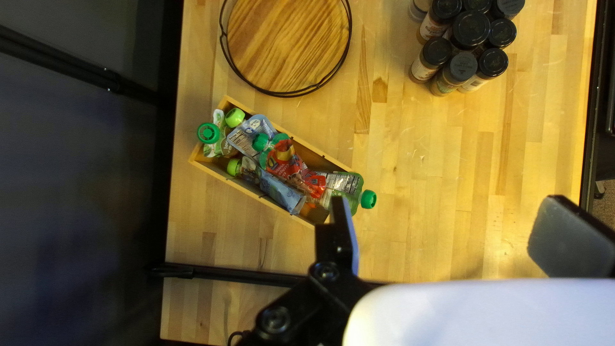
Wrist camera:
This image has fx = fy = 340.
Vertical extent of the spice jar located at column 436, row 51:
11.1 cm.
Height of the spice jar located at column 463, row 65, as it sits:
11.5 cm.
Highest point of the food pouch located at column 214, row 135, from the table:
17.1 cm.
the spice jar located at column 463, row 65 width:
3.9 cm.
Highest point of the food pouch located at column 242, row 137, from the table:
13.0 cm.
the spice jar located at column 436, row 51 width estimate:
4.0 cm.
